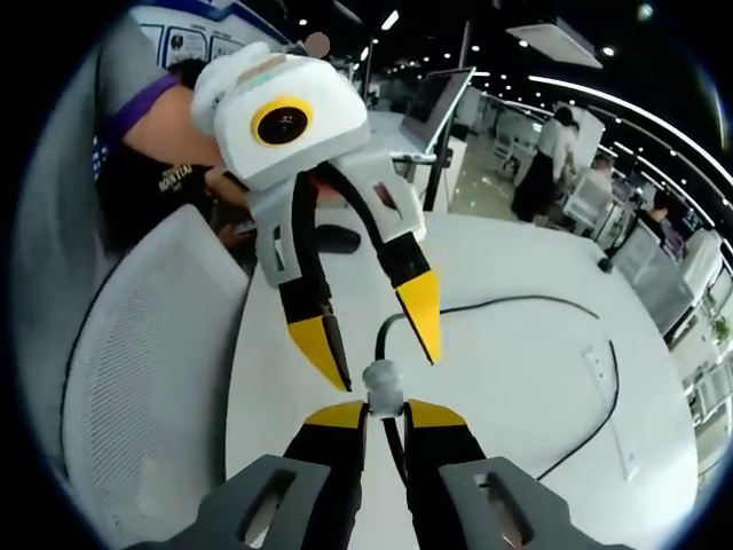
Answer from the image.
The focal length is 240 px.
Operator: Verify: the point at column 247, row 306 has smaller depth from the camera than the point at column 512, row 122.
Robot: yep
Operator: Verify: the point at column 505, row 151 has smaller depth from the camera than the point at column 552, row 419.
Robot: nope
Operator: Verify: the point at column 472, row 182 has smaller depth from the camera than the point at column 306, row 109.
Robot: nope
Operator: camera to the point at column 523, row 400 distance pls
Robot: around 26.3 cm
Operator: distance the point at column 247, row 306 and the point at column 472, row 182
Robot: around 386.4 cm
Operator: The point at column 523, row 400 is how far from the point at column 552, row 419?
Robot: around 6.3 cm
